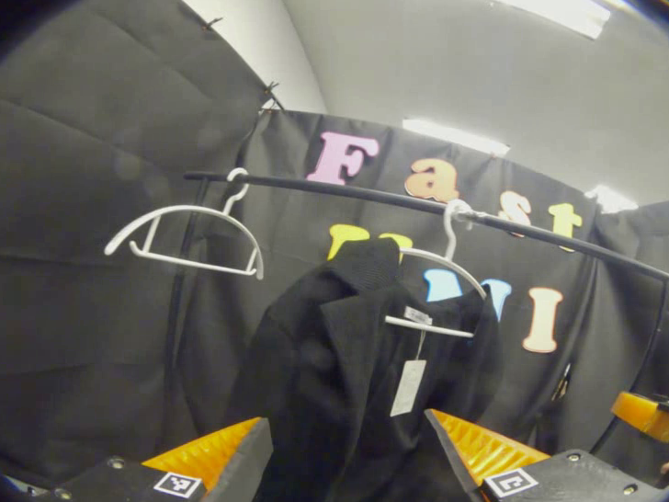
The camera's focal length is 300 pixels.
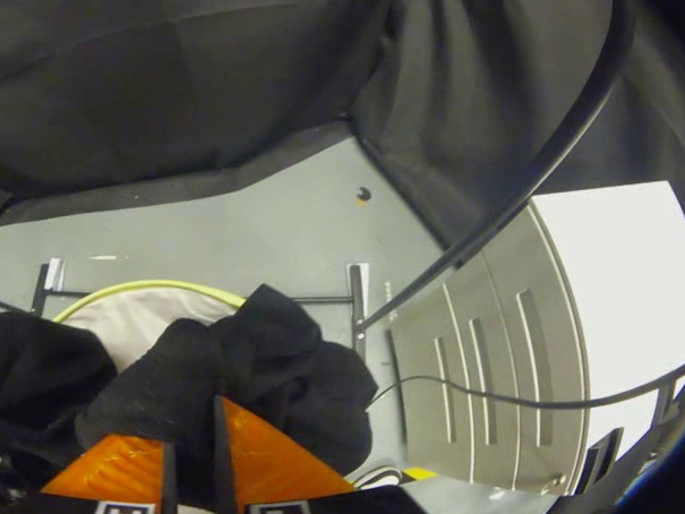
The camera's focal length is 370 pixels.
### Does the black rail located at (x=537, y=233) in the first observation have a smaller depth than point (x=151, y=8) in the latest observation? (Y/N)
Y

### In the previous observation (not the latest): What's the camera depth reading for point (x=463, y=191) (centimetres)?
118.7

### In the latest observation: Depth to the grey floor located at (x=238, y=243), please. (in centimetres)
91.7

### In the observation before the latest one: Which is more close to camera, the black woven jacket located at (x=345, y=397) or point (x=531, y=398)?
black woven jacket located at (x=345, y=397)

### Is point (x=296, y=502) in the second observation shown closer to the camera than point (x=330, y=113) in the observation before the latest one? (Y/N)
Y

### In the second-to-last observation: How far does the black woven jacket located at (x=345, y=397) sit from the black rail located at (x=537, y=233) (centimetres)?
36.8

